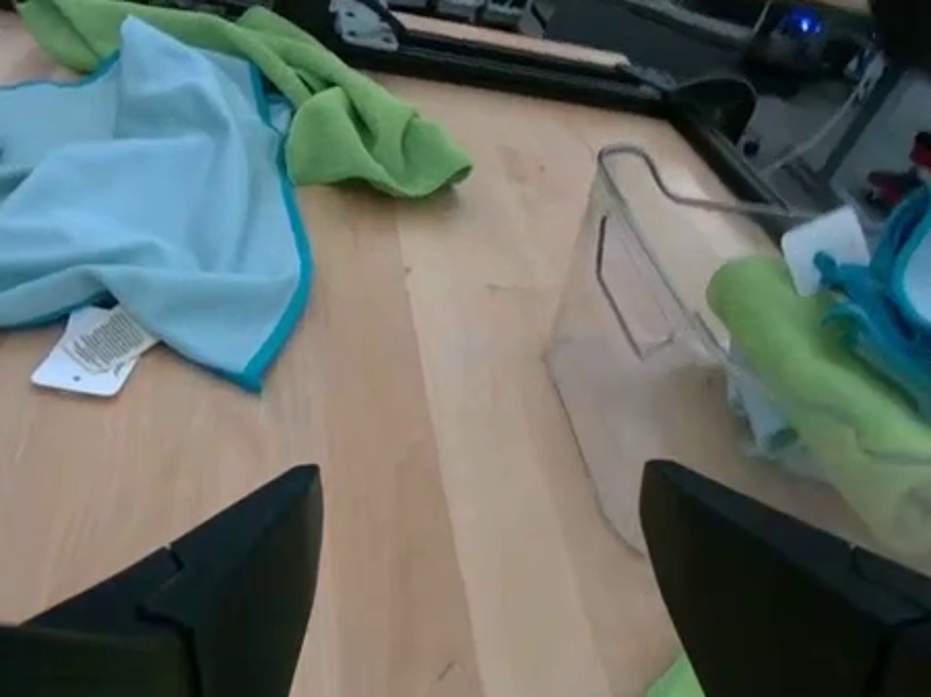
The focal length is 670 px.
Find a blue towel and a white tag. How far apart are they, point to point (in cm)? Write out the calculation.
Blue towel: pixel (93, 188), depth: about 35.1 cm
White tag: pixel (828, 236), depth: about 34.0 cm
Offset across the image: about 38.4 cm
Depth offset = 35.1 - 34.0 = 1.1 cm
Distance = sqrt(offset across the image^2 + depth offset^2) = sqrt(38.4^2 + 1.1^2) = 38.4 cm
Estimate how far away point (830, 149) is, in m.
2.875
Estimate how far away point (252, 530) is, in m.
0.078
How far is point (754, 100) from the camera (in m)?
0.659
